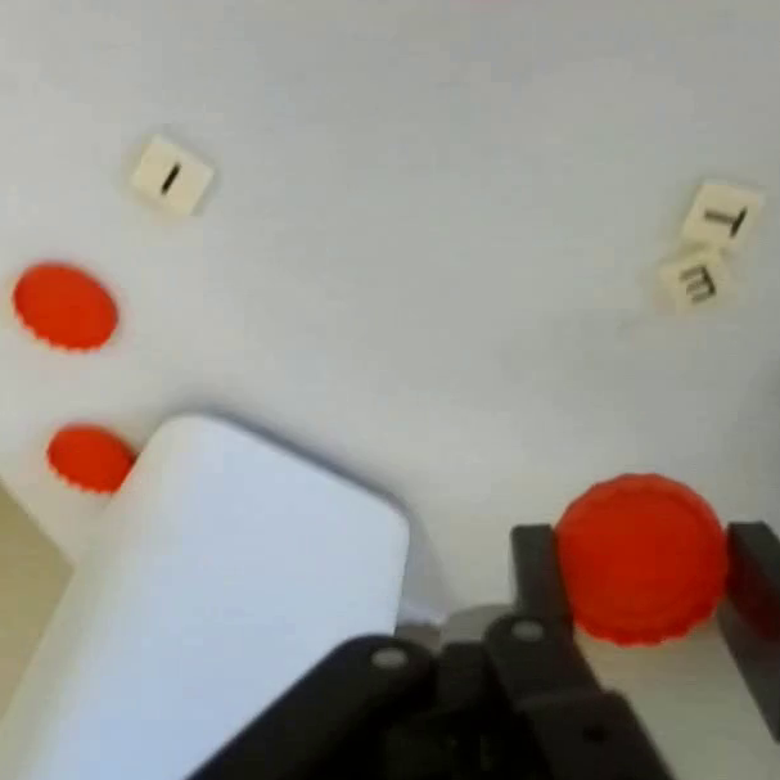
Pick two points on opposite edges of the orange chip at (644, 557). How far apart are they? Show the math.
True size ≈ 2.9 cm
Edge pixels: (624, 476), (665, 640)
Apparent size = √((665 − 624)² + (640 − 476)²) = 169 px
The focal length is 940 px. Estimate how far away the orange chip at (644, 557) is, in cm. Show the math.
Distance = focal length × true size / apparent size = 940 × 2.9 / 169 = 16.1 cm
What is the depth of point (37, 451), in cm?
36.7
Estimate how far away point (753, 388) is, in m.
0.316
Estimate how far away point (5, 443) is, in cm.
36.6
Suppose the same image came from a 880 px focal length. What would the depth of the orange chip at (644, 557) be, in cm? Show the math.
Distance = focal length × true size / apparent size = 880 × 2.9 / 169 = 15.1 cm
